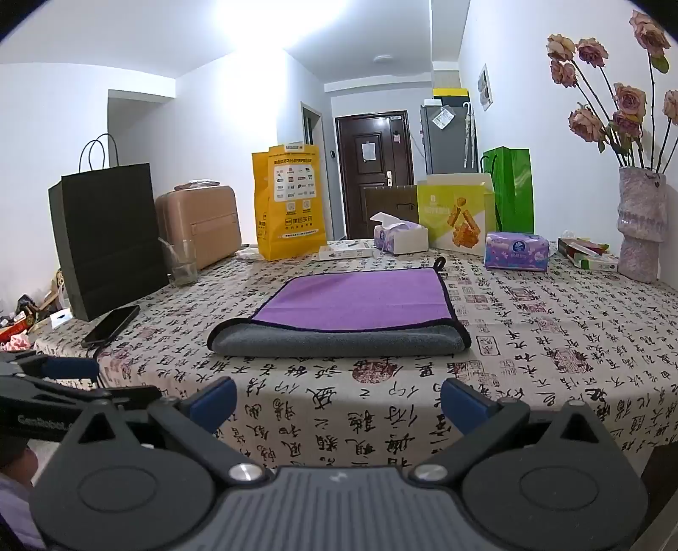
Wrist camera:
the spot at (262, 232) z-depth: 86.8 cm.
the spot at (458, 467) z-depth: 5.5 cm.
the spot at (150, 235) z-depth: 66.1 cm.
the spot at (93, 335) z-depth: 42.9 cm.
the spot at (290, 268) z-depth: 73.8 cm.
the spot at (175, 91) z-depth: 280.9 cm.
